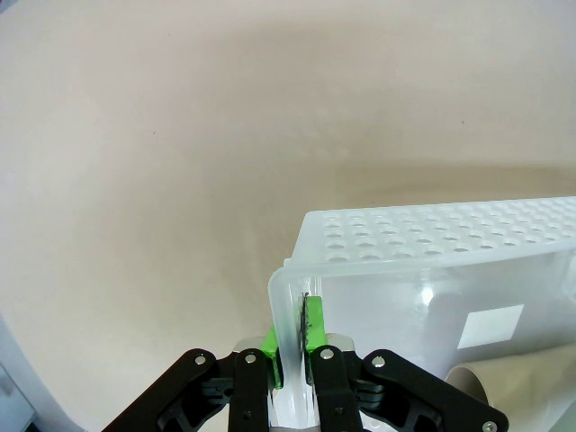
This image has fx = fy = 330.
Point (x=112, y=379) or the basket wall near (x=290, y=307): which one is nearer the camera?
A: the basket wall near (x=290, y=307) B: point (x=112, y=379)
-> A: the basket wall near (x=290, y=307)
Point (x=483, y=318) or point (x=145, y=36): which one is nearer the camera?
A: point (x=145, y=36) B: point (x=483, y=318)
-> A: point (x=145, y=36)
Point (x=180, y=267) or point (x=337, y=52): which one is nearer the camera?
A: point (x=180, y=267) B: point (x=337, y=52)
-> B: point (x=337, y=52)
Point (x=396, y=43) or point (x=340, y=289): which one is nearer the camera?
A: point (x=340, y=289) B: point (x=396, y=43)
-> B: point (x=396, y=43)
